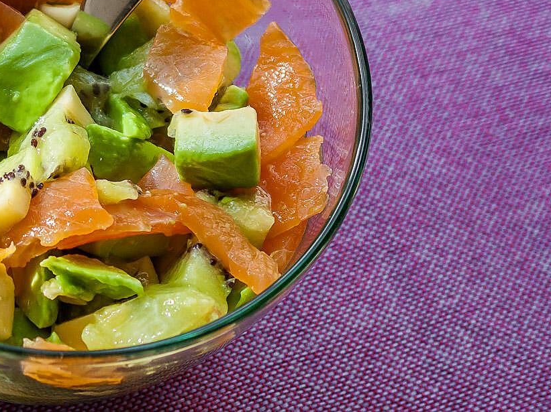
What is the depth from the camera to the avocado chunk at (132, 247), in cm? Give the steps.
Edges: (87, 253), (185, 238)
Actual size across the view ≈ 2.2 cm
Size in pixels = √((185 - 87)² + (253 - 238)²) = 99 px
Focal length ≈ 1840 px
Distance from the camera = focal length × actual size / size in pixels = 1840 × 2.2 / 99 = 40.9 cm
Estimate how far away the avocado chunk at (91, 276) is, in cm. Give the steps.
Edges: (41, 286), (143, 286)
Actual size across the view ≈ 2.1 cm
Size in pixels = 143 - 41 = 102 px
Distance from the camera = focal length × actual size / size in pixels = 1840 × 2.1 / 102 = 37.9 cm
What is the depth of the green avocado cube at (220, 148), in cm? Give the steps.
Edges: (173, 149), (260, 150)
Actual size across the view ≈ 1.9 cm
Size in pixels = √((260 - 173)² + (150 - 149)²) = 87 px
Distance from the camera = focal length × actual size / size in pixels = 1840 × 1.9 / 87 = 40.2 cm
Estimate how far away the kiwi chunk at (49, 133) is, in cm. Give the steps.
Edges: (15, 150), (78, 96)
Actual size across the view ≈ 1.8 cm
Size in pixels = √((78 - 15)² + (150 - 96)²) = 83 px
Distance from the camera = focal length × actual size / size in pixels = 1840 × 1.8 / 83 = 39.9 cm
